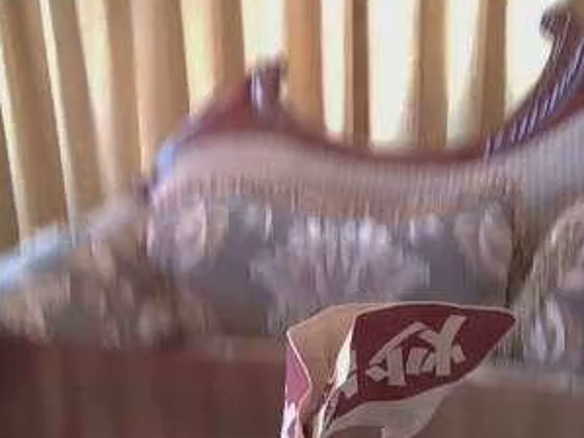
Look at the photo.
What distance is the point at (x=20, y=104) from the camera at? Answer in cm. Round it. approx. 241 centimeters
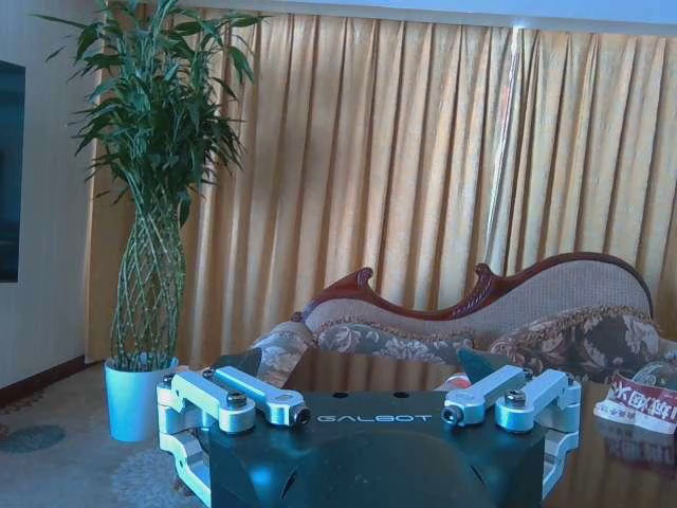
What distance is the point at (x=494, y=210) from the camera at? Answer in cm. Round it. approx. 250 centimeters
